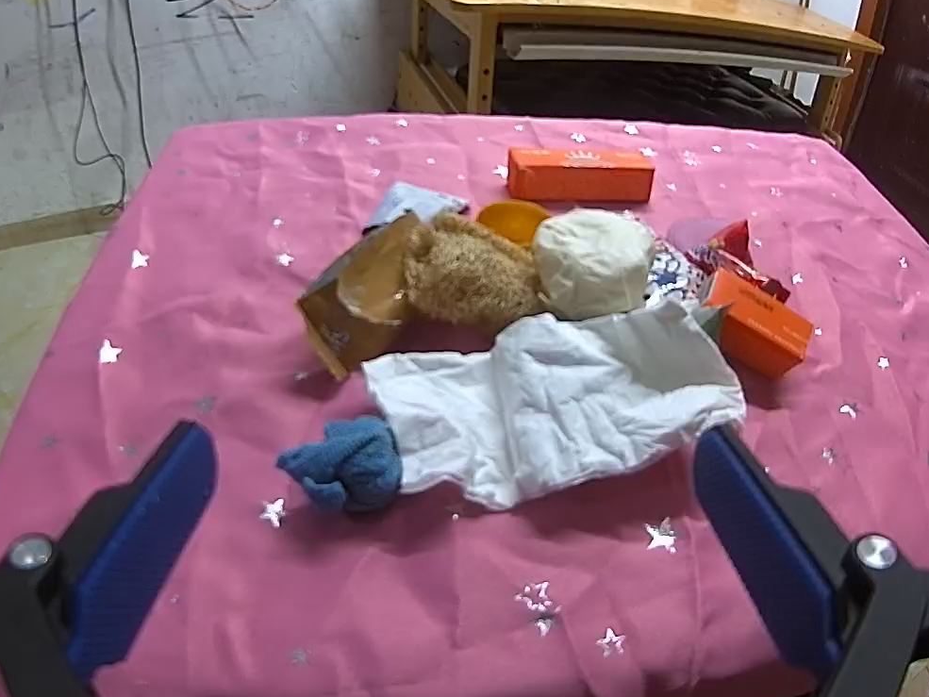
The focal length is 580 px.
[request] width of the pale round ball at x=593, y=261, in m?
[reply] 0.050 m
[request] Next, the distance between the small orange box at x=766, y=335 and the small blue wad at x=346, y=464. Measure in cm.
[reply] 18.2 cm
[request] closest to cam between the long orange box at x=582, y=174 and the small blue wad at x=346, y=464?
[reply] The small blue wad
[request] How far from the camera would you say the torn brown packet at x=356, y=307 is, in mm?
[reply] 231 mm
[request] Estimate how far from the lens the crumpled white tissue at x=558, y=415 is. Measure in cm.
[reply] 19.6 cm
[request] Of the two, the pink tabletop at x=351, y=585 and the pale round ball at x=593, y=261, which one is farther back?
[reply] The pale round ball
